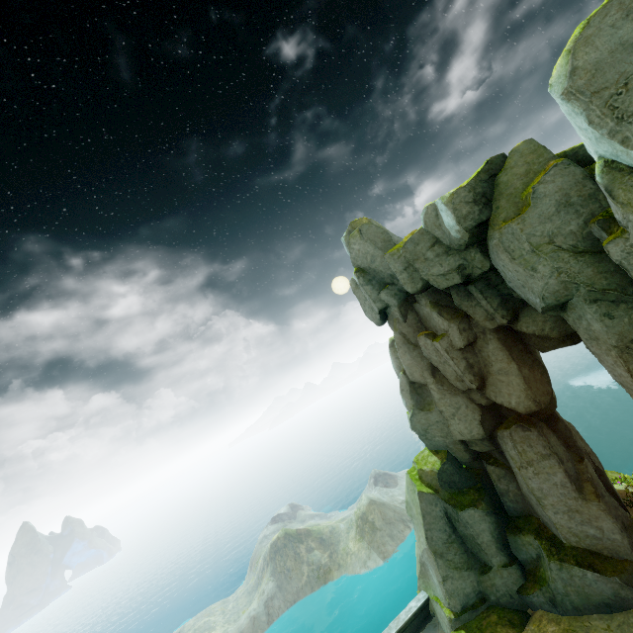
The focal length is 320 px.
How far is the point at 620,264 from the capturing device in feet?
24.0

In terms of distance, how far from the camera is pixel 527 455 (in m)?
14.2

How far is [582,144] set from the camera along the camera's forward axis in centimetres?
979

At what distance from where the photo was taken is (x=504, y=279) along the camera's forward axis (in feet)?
36.3

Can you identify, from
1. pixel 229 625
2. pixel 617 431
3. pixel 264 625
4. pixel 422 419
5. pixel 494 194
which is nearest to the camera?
pixel 494 194

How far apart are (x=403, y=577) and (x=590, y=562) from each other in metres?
34.3

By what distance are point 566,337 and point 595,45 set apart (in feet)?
31.5

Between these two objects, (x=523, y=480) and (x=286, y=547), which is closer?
(x=523, y=480)

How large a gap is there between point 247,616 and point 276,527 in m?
18.8

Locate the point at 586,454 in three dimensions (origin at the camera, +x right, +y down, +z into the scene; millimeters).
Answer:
(12208, 6250, 14336)

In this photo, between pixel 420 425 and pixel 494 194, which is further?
pixel 420 425

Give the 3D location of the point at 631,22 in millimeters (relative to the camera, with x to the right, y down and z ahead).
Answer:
(5917, -5527, 5945)

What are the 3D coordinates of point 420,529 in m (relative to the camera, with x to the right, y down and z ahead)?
(5.42, 11.08, 16.45)

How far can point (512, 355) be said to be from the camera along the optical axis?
13.6 m

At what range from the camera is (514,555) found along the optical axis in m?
14.8

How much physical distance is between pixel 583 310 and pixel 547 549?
448 inches

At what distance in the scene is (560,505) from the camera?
1342 centimetres

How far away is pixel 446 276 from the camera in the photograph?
13.0 m

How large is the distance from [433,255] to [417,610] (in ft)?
58.8

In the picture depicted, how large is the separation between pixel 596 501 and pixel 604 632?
4221 mm

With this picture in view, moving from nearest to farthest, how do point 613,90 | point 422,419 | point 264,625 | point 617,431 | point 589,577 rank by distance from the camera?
point 613,90 → point 589,577 → point 422,419 → point 264,625 → point 617,431

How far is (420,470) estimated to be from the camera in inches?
694

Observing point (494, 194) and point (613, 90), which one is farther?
point (494, 194)
